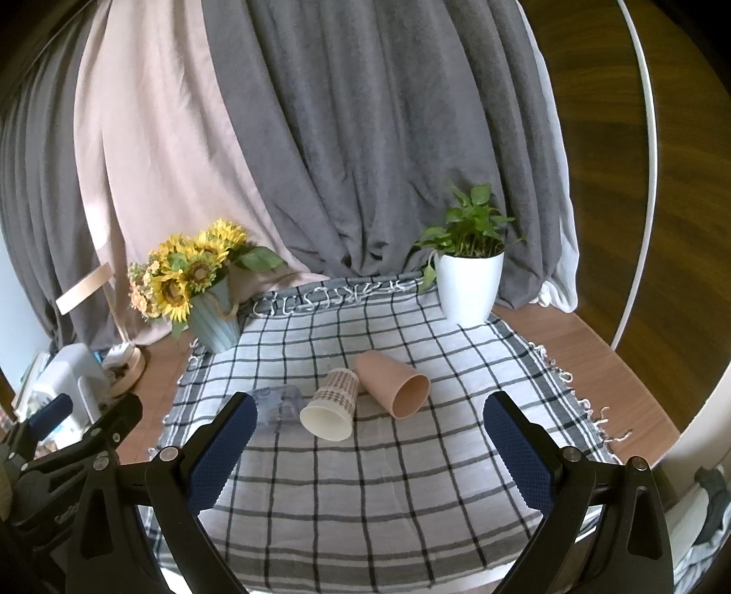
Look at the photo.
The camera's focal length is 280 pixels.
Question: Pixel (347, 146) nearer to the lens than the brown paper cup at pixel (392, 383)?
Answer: Nope

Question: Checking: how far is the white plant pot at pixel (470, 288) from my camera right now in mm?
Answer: 495

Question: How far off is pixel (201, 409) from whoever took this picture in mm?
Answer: 425

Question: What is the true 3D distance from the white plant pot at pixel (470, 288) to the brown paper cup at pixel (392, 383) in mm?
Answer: 247

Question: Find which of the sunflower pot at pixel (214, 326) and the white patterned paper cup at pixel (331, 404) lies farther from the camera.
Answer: sunflower pot

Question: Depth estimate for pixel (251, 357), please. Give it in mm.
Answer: 546

